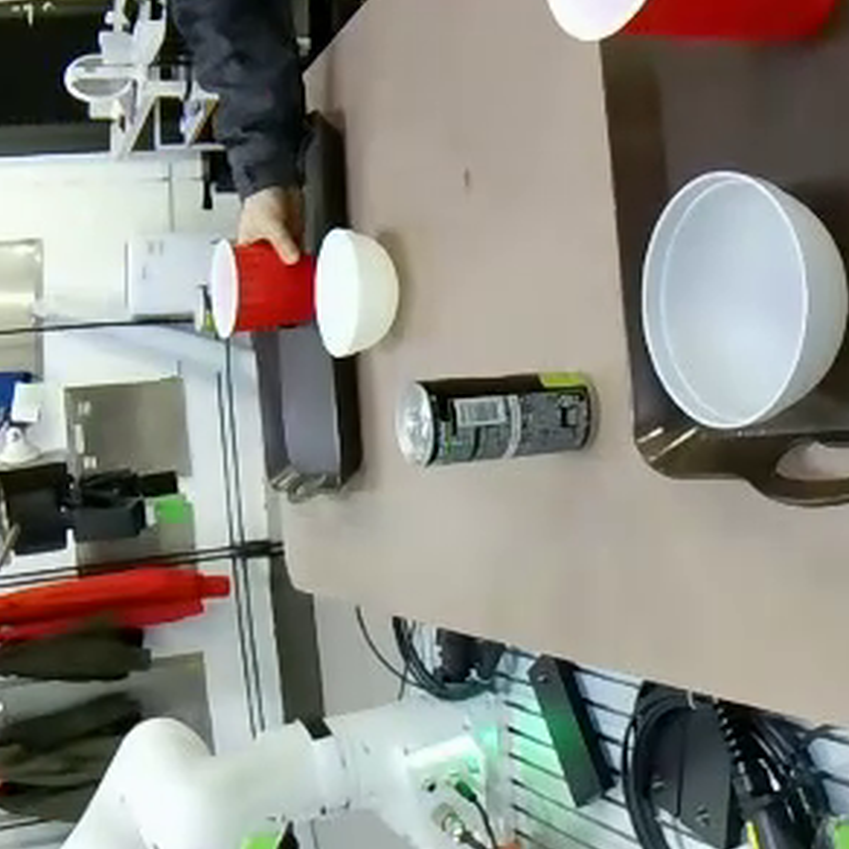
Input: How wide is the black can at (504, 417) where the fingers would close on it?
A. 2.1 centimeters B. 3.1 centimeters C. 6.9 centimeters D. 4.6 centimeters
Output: D. 4.6 centimeters
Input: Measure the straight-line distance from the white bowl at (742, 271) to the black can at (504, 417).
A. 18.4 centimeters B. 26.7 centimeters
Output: A. 18.4 centimeters
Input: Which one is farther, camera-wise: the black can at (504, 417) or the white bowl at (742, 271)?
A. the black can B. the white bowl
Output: A. the black can
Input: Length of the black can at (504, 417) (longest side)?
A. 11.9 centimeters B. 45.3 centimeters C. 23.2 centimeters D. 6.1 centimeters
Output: A. 11.9 centimeters
